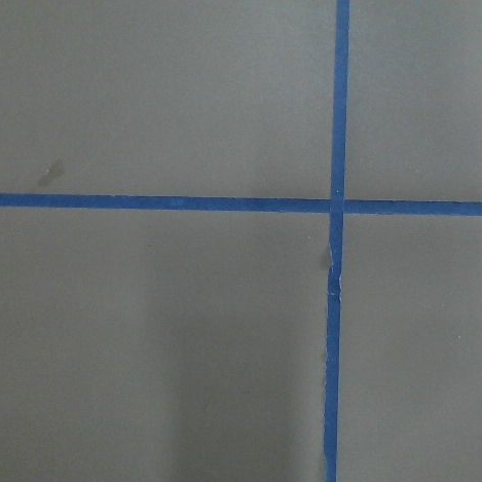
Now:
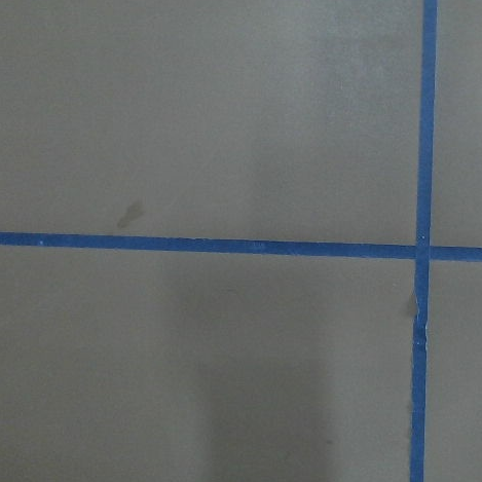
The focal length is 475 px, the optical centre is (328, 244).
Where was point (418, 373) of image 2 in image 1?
[333, 323]
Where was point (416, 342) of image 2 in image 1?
[331, 293]
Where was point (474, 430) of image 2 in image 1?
[386, 377]
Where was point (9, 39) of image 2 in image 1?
out of view
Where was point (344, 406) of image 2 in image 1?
[261, 357]
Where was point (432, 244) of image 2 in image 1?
[346, 197]
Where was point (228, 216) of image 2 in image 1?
[147, 173]
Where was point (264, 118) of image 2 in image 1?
[183, 77]
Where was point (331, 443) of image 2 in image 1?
[248, 393]
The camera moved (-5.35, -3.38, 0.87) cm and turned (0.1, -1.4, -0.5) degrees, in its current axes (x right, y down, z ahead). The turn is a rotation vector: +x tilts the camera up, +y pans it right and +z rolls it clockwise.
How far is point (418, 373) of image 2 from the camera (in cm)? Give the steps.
In image 1: (333, 323)
Lens distortion: small
With the camera's turn undone = (333, 323) rotated by (-0.1, 1.4, 0.5) degrees = (344, 324)
Shift in x = 344 − 418 = -74 px
Pixels from centre = 344 − 328 = 16 px
Depth = (focal length × move right − pixels from centre × move ahead) / shift = (475 × (-5.35) − 16 × 0.87) / (-74) = (-2541.25 − 13.92) / (-74) = -2555.17 / (-74) = 34.5 cm
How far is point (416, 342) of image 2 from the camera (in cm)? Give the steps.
In image 1: (331, 293)
Lens distortion: small
With the camera's turn undone = (331, 293) rotated by (-0.1, 1.4, 0.5) degrees = (342, 294)
Shift in x = 342 − 416 = -74 px
Pixels from centre = 342 − 328 = 14 px
Depth = (focal length × move right − pixels from centre × move ahead) / shift = (475 × (-5.35) − 14 × 0.87) / (-74) = (-2541.25 − 12.18) / (-74) = -2553.43 / (-74) = 34.5 cm
